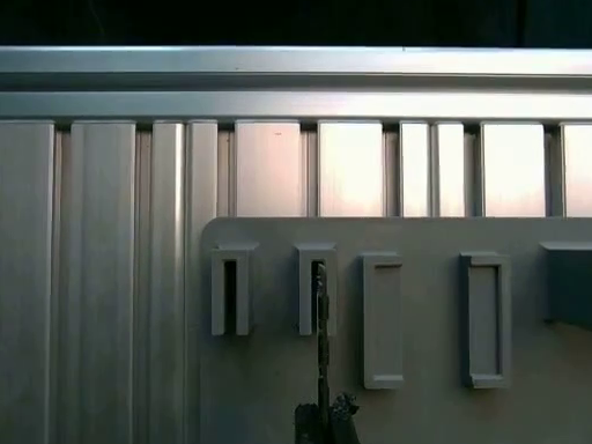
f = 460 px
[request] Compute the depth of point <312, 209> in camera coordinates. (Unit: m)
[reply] Approximately 0.219 m
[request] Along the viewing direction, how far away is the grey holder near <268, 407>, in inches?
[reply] Approximately 8.2 in
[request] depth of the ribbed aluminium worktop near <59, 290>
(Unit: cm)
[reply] Approximately 21.3 cm
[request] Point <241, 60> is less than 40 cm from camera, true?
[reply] Yes
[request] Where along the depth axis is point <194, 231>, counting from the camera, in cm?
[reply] Approximately 21.5 cm
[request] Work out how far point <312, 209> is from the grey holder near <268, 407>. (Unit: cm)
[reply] Approximately 9.3 cm
